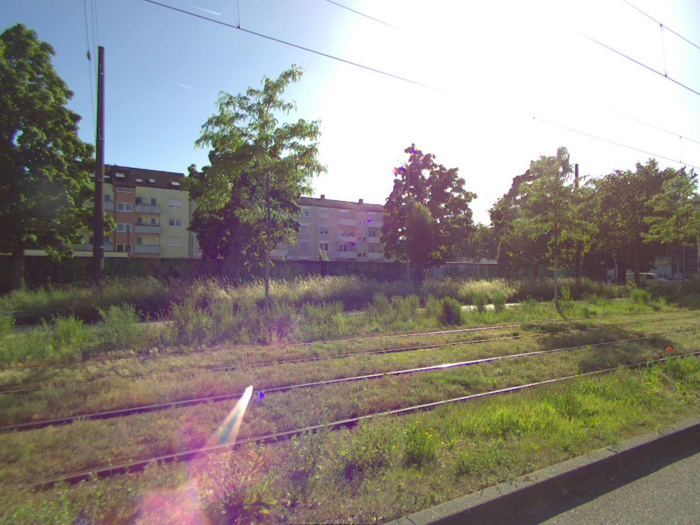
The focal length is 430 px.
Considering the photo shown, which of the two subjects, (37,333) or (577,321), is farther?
(577,321)

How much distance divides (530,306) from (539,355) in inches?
342

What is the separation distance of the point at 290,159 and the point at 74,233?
62.5 ft

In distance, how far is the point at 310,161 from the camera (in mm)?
9962

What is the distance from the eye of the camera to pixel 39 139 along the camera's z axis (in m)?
19.3

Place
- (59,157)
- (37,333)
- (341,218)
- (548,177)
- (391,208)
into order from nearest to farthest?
(37,333), (548,177), (59,157), (391,208), (341,218)

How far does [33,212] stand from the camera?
23.7 meters

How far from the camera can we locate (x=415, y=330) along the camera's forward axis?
10.2m

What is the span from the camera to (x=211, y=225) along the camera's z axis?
22488 mm

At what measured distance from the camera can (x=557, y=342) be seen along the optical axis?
916 cm

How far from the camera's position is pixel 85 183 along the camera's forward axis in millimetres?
21400

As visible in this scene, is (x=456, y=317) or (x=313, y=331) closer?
(x=313, y=331)

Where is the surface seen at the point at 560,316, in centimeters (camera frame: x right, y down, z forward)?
(653, 161, 1364)

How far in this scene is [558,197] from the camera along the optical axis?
1626 cm

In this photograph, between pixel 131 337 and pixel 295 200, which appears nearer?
pixel 131 337

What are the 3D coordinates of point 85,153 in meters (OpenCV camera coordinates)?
(-13.75, -5.45, 22.00)

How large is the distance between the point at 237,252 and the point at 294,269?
792 cm

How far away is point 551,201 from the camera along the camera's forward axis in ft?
54.0

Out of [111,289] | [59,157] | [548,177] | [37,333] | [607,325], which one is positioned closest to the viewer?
[37,333]

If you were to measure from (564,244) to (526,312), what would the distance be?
2646cm

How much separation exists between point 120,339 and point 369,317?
6311 millimetres

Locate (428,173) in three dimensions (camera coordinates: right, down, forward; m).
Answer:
(6.30, -6.89, 35.13)

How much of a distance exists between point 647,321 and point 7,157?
86.2 ft
